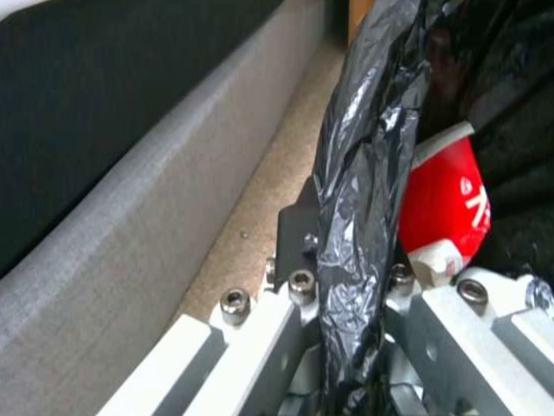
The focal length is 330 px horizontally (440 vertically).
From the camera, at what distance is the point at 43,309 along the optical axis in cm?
27.7

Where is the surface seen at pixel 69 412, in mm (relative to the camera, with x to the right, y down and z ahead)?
(-214, 158, 336)

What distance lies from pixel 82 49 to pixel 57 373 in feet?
0.73

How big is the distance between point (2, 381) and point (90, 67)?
20.9cm

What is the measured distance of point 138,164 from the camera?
34.1cm

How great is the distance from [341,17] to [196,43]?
1.781 feet

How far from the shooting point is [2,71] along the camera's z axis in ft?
0.76

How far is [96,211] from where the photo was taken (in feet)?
1.03

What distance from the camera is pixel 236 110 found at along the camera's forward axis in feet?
1.51

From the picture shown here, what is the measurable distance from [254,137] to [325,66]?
0.901ft

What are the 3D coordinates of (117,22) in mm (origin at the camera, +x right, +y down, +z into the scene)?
(-140, -123, 284)

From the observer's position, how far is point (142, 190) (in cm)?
33.4

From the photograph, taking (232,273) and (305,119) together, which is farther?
(305,119)

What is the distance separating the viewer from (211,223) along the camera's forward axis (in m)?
0.47

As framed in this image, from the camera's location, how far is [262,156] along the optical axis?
579mm

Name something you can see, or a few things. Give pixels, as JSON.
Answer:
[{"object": "red-and-white cup", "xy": [446, 209]}]

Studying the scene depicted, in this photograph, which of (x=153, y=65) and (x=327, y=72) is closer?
(x=153, y=65)
